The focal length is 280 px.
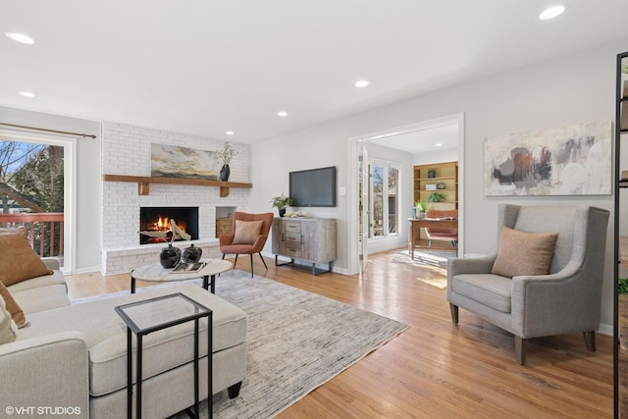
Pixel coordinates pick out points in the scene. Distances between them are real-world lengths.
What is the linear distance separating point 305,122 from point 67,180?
12.2 feet

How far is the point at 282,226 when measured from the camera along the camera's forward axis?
483 centimetres

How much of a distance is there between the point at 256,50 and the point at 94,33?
3.92 feet

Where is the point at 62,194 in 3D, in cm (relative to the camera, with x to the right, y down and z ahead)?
(-380, -22, 430)

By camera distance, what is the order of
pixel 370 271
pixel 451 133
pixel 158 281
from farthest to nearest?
1. pixel 451 133
2. pixel 370 271
3. pixel 158 281

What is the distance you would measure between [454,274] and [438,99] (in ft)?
6.57

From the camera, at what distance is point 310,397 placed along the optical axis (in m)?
1.59

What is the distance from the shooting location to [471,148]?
301 centimetres

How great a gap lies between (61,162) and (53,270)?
259cm

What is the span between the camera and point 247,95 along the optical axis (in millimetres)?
3436

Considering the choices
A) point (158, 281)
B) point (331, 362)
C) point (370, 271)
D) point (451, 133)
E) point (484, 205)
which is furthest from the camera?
point (451, 133)

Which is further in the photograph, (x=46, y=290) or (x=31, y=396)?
(x=46, y=290)

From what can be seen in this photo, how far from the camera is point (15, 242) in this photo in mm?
2262

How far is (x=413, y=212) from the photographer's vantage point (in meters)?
6.16

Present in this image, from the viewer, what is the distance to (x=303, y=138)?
4984mm

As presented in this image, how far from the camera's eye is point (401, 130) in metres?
3.63

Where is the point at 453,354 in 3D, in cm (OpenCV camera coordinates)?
(99, 103, 202)

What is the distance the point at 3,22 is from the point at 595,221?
442cm

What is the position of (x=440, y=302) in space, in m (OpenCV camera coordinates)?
(1.36, 1.01, 3.07)

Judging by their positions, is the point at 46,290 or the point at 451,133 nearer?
the point at 46,290

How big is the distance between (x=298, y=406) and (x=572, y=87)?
3.25m

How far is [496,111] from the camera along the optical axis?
2.85 meters

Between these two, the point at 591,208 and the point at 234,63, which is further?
the point at 234,63
